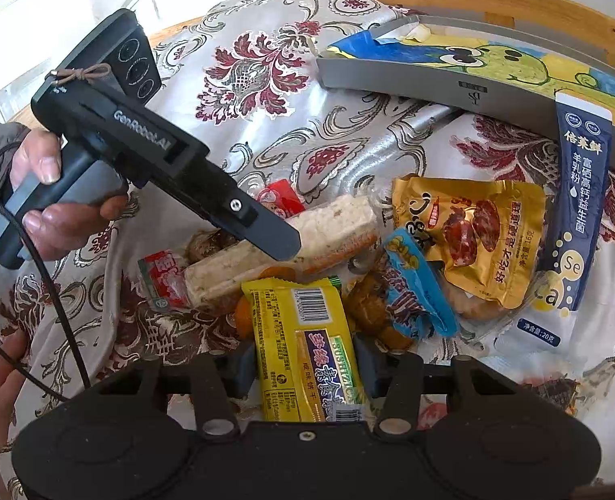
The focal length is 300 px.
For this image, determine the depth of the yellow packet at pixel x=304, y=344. Roughly 120 millimeters from the viewpoint.
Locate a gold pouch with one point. x=473, y=239
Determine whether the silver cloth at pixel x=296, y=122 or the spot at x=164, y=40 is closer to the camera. That would be the silver cloth at pixel x=296, y=122.
